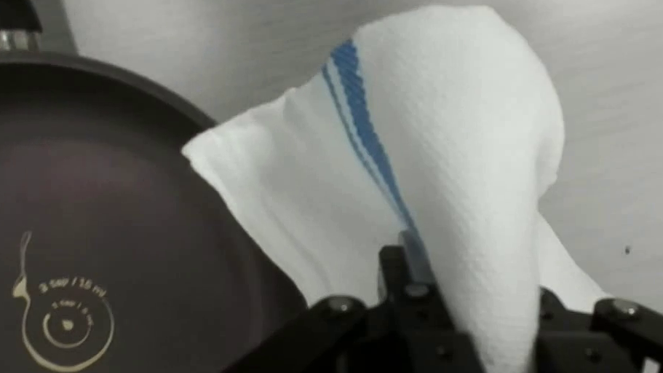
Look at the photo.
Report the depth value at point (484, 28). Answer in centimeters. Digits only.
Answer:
14
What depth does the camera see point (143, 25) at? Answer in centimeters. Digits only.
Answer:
35
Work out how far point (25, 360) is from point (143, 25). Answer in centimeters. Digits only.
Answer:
23
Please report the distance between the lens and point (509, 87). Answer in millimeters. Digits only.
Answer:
132
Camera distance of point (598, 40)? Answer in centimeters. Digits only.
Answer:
36
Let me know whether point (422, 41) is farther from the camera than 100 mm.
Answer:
yes
